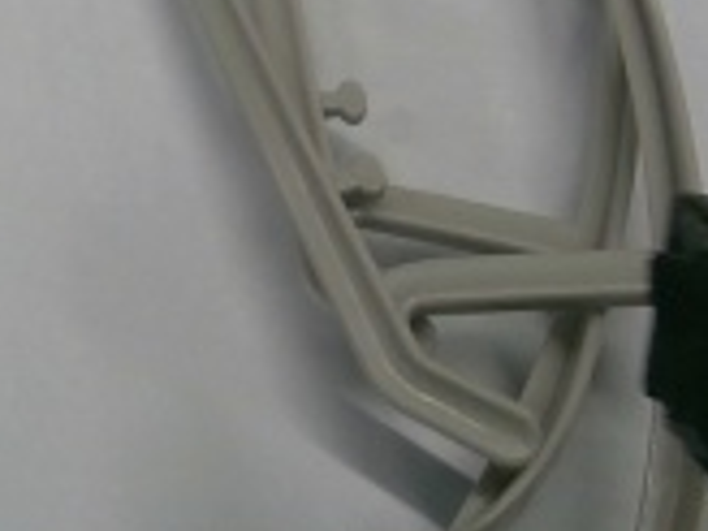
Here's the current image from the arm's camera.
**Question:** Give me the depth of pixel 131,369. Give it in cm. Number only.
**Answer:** 19.0

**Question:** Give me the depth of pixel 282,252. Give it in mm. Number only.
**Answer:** 202

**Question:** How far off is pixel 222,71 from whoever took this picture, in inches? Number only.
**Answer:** 8.8

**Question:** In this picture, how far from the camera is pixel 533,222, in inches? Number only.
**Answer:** 7.5

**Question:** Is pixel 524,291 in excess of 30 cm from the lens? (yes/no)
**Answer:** no

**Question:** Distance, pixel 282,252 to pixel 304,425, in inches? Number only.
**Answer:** 1.5

